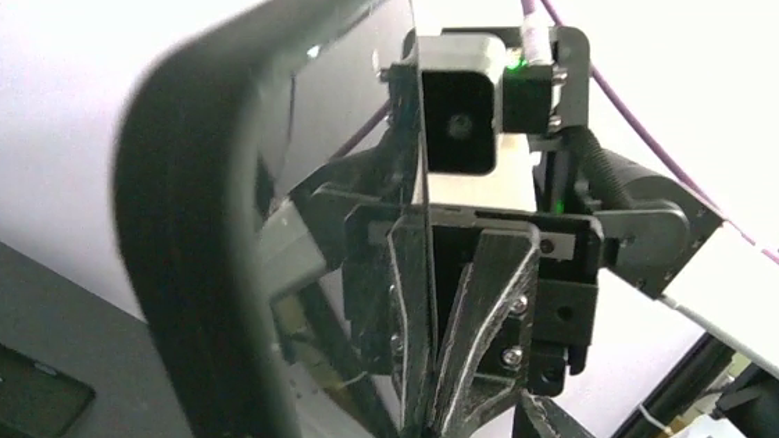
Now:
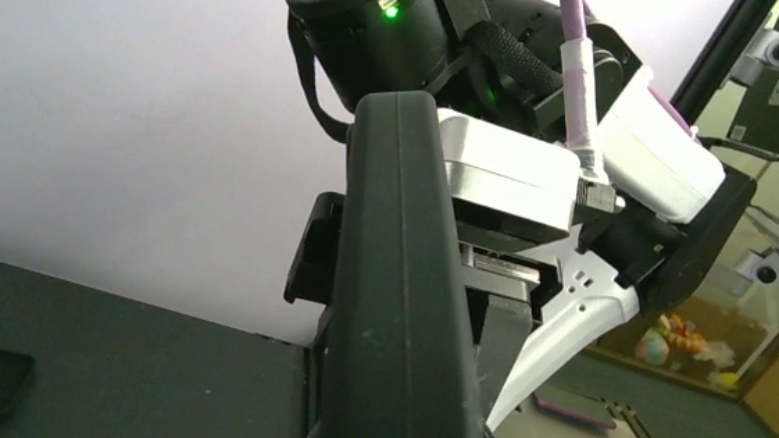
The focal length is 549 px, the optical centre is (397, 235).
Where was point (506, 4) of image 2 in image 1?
moved
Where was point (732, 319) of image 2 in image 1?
out of view
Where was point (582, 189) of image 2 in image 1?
moved
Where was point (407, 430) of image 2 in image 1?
on the gripper
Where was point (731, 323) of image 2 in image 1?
out of view
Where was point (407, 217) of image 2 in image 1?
moved
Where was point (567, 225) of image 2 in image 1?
moved
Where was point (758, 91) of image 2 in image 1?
out of view
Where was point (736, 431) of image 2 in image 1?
out of view
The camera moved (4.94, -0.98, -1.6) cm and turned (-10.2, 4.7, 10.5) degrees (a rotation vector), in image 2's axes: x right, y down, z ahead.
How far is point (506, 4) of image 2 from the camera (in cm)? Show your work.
Same point in image 1: it moved, so can't triangulate
Depth by eye ≈ 28.6 cm
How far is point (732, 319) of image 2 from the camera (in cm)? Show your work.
Same point in image 1: out of view, so can't triangulate
Depth by eye ≈ 321.6 cm
